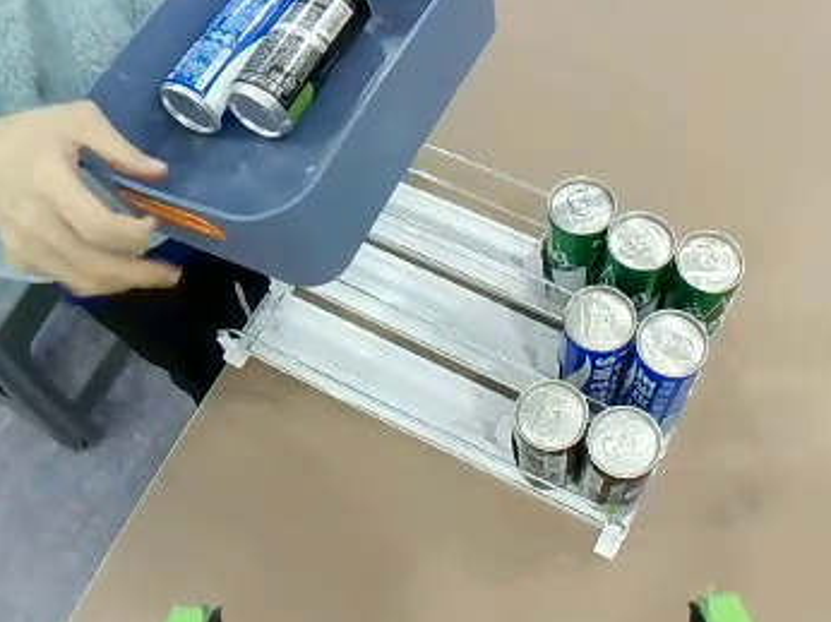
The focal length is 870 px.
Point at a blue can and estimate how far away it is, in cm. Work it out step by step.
Position in the image: (596, 318)
Opposite edges: (563, 339), (630, 349)
Apparent size = sqrt((630 - 563)^2 + (349 - 339)^2) = 68 px
Real size ≈ 4.7 cm
Depth = focal length * real size / apparent size = 870 * 4.7 / 68 = 60.1 cm
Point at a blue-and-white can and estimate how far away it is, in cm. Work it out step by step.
Position in the image: (673, 339)
Opposite edges: (635, 353), (696, 380)
Apparent size = sqrt((696 - 635)^2 + (380 - 353)^2) = 67 px
Real size ≈ 4.7 cm
Depth = focal length * real size / apparent size = 870 * 4.7 / 67 = 61.0 cm
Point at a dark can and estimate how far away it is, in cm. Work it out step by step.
Position in the image: (548, 411)
Opposite edges: (514, 425), (583, 438)
Apparent size = sqrt((583 - 514)^2 + (438 - 425)^2) = 70 px
Real size ≈ 4.8 cm
Depth = focal length * real size / apparent size = 870 * 4.8 / 70 = 59.7 cm
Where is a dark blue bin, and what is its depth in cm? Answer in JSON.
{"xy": [241, 178], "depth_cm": 56.4}
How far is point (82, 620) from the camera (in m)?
0.67
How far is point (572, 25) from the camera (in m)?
0.89
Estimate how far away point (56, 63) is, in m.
0.58
